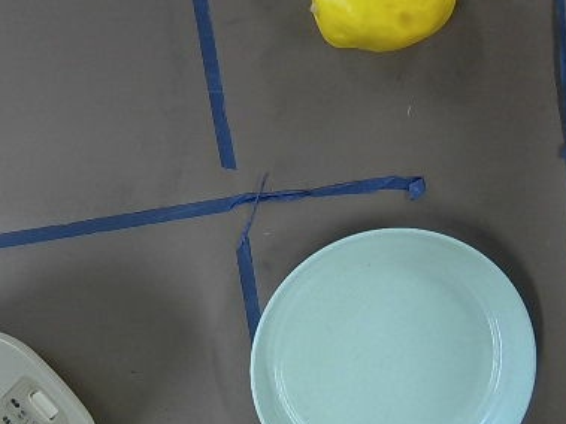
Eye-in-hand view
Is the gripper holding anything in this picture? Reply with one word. No
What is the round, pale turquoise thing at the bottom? A plate or shallow dish
What's the depth to point (383, 156)? 488 millimetres.
Any idea how far the spot at (44, 406) is from point (135, 200)? 150 millimetres
From the viewpoint of this shot, is the spot at (44, 406) under 180 millimetres away? Write 1 for yes and 0 for no. 0
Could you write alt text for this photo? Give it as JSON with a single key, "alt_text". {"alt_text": "Overhead view of a dark grey surface marked with strips of blue tape, with a pale turquoise dish, part of a shiny yellow object at the top, and the edge of a white device at the lower left."}
